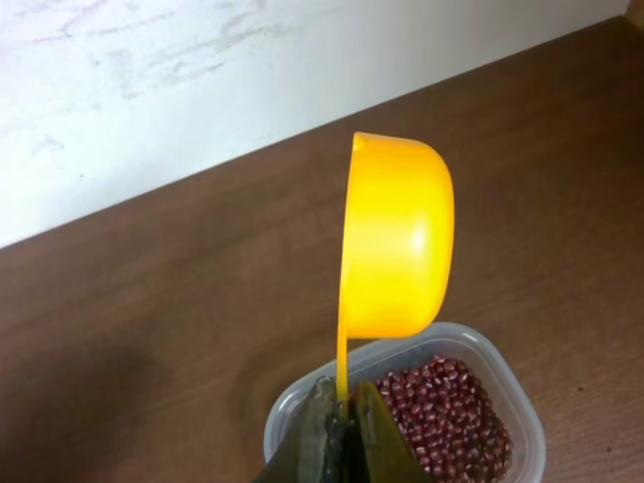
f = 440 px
Could you work out the distance between the spot at pixel <203, 388> and the spot at pixel <322, 372> (cm)?

14

How distant is the spot at pixel <529, 185> from the spot at pixel <150, 124> (cm)?

38

Which is closest to the camera between the spot at pixel <321, 421> and the spot at pixel <201, 278>?

spot at pixel <321, 421>

Which one is closer up, the spot at pixel <322, 372> or the spot at pixel <487, 122>?

spot at pixel <322, 372>

Let me know whether the spot at pixel <150, 124> is farther from the camera than 27 cm. Return a boolean.

true

Depth estimate for the spot at pixel <203, 388>, please. Give it in cm.

37

